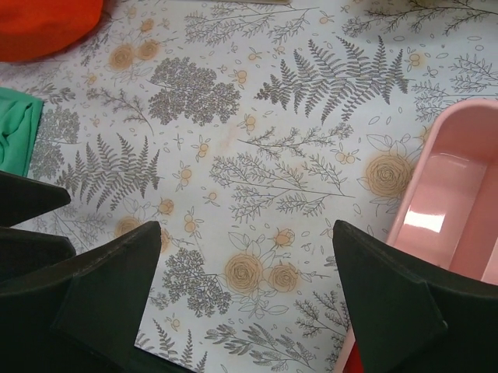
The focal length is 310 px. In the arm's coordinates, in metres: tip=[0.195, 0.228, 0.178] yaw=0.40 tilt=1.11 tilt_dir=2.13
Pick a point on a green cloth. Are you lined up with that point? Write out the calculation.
Green cloth: pixel (19, 108)
Spot straight below the gripper: (296, 243)
Offset right in the picture ≈ -0.372 m
Offset up in the picture ≈ 0.184 m
Picture right, in the arm's axes = (cos(yaw), sin(yaw)) = (cos(0.40), sin(0.40)) = (0.921, 0.389)
Picture up, in the arm's axes = (-sin(yaw), cos(yaw)) = (-0.389, 0.921)
Move = offset right × picture right + offset up × picture up = -0.372 × (0.921, 0.389) + 0.184 × (-0.389, 0.921) = (-0.414, 0.025) m
Target = tip + move = (0.195, 0.228) + (-0.414, 0.025) = (-0.219, 0.253) m
Length of the move = √((-0.414)² + 0.025²) = 0.415 m
Lined up (within 0.02 m)? 0.415 ≥ 0.02, so no
